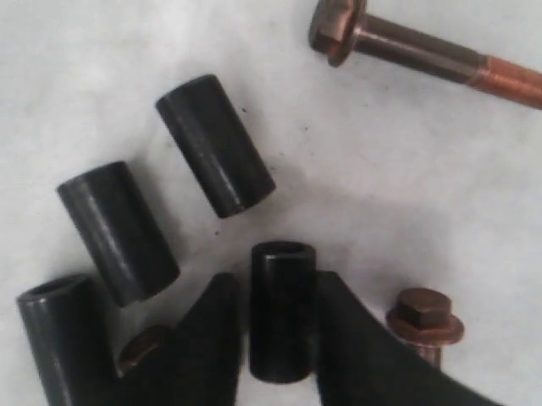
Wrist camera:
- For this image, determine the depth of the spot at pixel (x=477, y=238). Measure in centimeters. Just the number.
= 13.0
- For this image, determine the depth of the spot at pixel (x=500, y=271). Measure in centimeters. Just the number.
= 13.3
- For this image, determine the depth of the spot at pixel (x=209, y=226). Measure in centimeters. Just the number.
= 11.9
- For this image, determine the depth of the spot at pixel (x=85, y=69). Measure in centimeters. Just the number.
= 11.0
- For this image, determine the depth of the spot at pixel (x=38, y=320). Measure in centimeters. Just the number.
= 9.8
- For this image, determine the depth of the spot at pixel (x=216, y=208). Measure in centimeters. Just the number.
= 10.4
